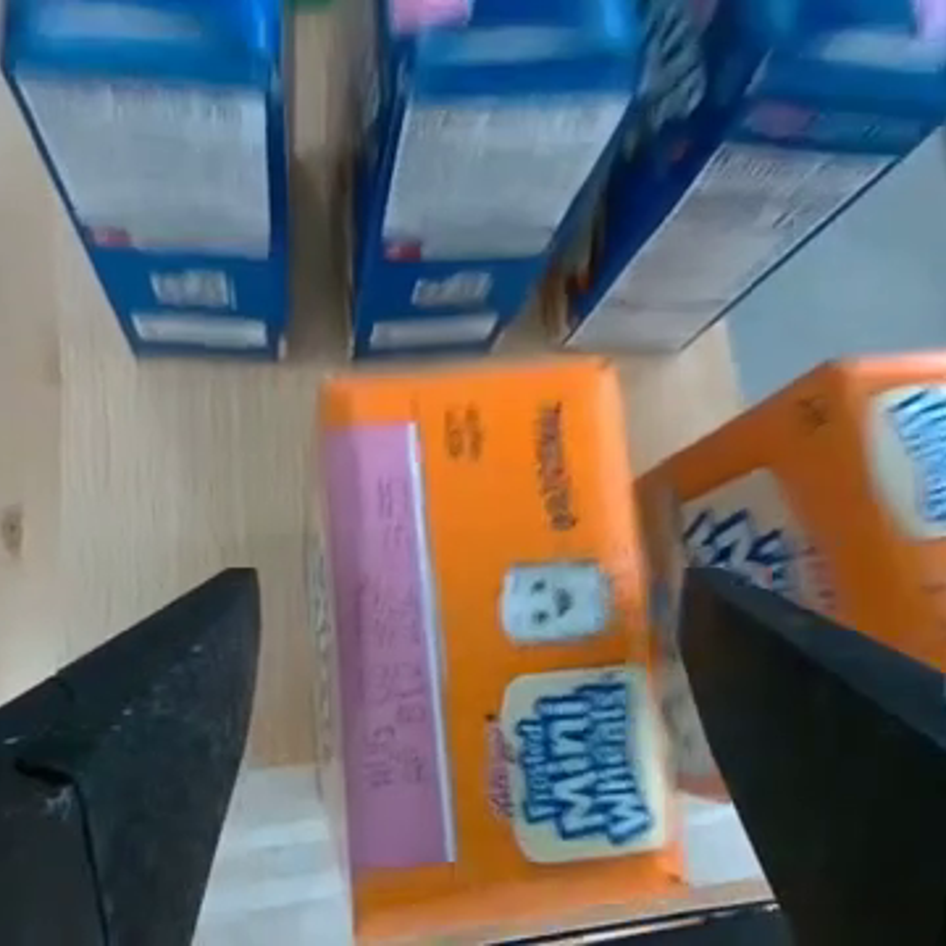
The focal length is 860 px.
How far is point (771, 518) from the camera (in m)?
0.147
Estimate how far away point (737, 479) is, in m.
0.157
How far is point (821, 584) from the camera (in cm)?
13.5
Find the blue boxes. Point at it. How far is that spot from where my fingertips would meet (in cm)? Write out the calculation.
Where the fingertips would meet: pixel (495, 616), depth ≈ 10.9 cm
Blue boxes: pixel (442, 158), depth ≈ 14.8 cm
Forward = object depth - fingertip depth = 14.8 - 10.9 = 3.9 cm
Right of the fingertips ≈ -0.5 cm
Down from the fingertips ≈ -7.3 cm
Straight-line distance = sqrt(forward^2 + right^2 + down^2) = sqrt(3.9^2 + (-0.5)^2 + (-7.3)^2) = 8.3 cm
